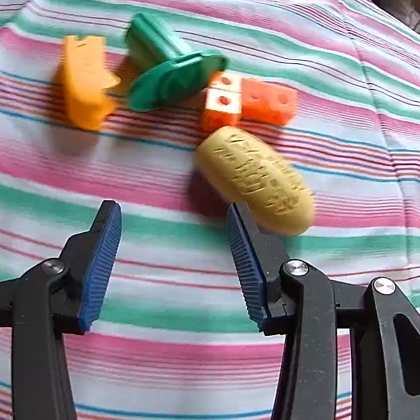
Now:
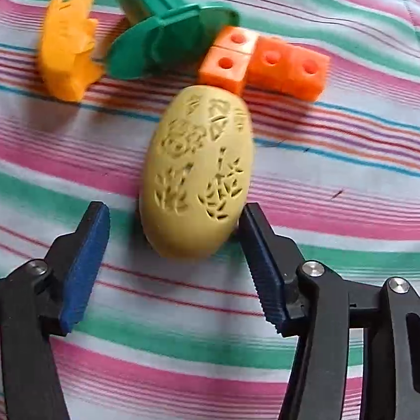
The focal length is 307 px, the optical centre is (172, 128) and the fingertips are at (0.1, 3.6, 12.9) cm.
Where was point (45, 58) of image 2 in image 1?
[75, 92]
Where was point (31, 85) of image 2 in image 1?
[49, 114]
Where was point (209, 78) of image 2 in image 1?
[212, 113]
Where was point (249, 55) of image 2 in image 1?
[239, 93]
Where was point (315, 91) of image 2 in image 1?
[287, 118]
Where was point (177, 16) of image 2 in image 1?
[185, 61]
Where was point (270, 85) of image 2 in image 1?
[251, 116]
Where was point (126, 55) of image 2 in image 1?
[143, 92]
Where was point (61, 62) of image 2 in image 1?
[91, 96]
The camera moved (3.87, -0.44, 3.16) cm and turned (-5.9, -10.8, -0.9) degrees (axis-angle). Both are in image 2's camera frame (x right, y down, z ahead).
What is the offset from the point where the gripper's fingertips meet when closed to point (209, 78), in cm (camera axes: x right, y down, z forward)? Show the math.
In image 1: (212, 113)
Lens distortion: small
With the camera's turn undone = (212, 113) rotated by (5.9, 10.8, 0.9) degrees = (274, 81)
Parallax in x = 274 - 209 = 65 px
Pixels from centre = 274 - 172 = 102 px
Depth = (focal length × move right - pixels from centre × move ahead) / parallax = (307 × 3.87 - 102 × 3.16) / 65 = (1188.09 - 322.32) / 65 = 865.77 / 65 = 13.3 cm
Right of the camera = (x - centre x) × depth / focal length = (209 - 172) × 13.3 / 307 = 1.6 cm
Down from the camera = (y - centre y) × depth / focal length = (78 - 128) × 13.3 / 307 = -2.2 cm
Offset = (right, down, depth) - fingertips = (1.6, -2.2, 13.3) - (0.1, 3.6, 12.9) = (1.5, -5.8, 0.4) cm
If I closed now, would that point be between the fingertips? no
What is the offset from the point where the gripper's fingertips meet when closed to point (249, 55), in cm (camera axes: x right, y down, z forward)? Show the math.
In image 1: (239, 93)
Lens distortion: small
With the camera's turn undone = (239, 93) rotated by (5.9, 10.8, 0.9) degrees = (306, 59)
Parallax in x = 306 - 249 = 57 px
Pixels from centre = 306 - 172 = 134 px
Depth = (focal length × move right - pixels from centre × move ahead) / parallax = (307 × 3.87 - 134 × 3.16) / 57 = (1188.09 - 423.44) / 57 = 764.65 / 57 = 13.4 cm
Right of the camera = (x - centre x) × depth / focal length = (249 - 172) × 13.4 / 307 = 3.4 cm
Down from the camera = (y - centre y) × depth / focal length = (55 - 128) × 13.4 / 307 = -3.2 cm
Offset = (right, down, depth) - fingertips = (3.4, -3.2, 13.4) - (0.1, 3.6, 12.9) = (3.3, -6.8, 0.5) cm
If I closed now, would that point be between the fingertips? no
